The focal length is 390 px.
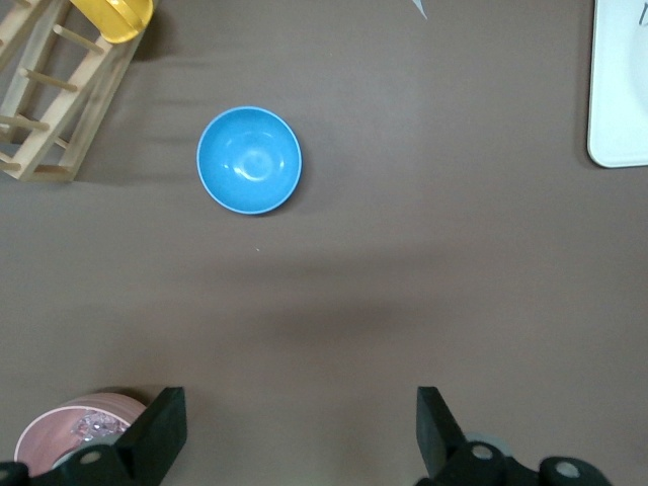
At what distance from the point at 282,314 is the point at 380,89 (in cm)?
34.6

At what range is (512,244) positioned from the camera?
56.0 cm

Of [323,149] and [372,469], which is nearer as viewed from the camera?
[323,149]

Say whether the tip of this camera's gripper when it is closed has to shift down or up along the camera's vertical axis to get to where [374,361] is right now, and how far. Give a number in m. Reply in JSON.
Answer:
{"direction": "down", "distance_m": 0.112}

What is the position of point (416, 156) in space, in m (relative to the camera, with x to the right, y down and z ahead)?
(0.123, -0.126, 0.541)

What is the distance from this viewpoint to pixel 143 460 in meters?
0.12

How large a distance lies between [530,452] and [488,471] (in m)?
0.65

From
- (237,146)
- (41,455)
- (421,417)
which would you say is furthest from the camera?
(41,455)

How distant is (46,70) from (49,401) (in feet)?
1.64

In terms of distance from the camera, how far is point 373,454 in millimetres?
624

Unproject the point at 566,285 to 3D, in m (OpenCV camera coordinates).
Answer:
(0.349, 0.055, 0.569)

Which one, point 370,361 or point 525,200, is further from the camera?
point 370,361

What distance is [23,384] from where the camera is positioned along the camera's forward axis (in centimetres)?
61.6

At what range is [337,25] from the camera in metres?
0.51

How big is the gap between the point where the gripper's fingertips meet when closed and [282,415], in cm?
49.9

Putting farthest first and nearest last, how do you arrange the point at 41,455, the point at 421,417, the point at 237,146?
the point at 41,455
the point at 237,146
the point at 421,417

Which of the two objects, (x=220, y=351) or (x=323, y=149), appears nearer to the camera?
(x=323, y=149)

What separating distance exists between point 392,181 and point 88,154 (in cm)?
43.0

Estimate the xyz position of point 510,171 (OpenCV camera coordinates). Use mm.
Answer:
(255, -105, 542)

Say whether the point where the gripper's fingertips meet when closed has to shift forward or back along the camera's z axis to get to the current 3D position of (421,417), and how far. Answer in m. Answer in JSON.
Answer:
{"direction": "back", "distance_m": 0.024}

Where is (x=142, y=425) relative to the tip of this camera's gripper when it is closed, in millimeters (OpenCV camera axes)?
(-47, -7, -44)

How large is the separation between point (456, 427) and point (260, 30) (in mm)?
540

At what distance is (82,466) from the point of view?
100 mm

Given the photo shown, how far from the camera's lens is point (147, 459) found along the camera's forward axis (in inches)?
4.69

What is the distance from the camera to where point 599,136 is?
20.80 inches

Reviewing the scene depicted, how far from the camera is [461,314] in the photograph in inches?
22.82

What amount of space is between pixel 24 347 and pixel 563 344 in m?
0.83
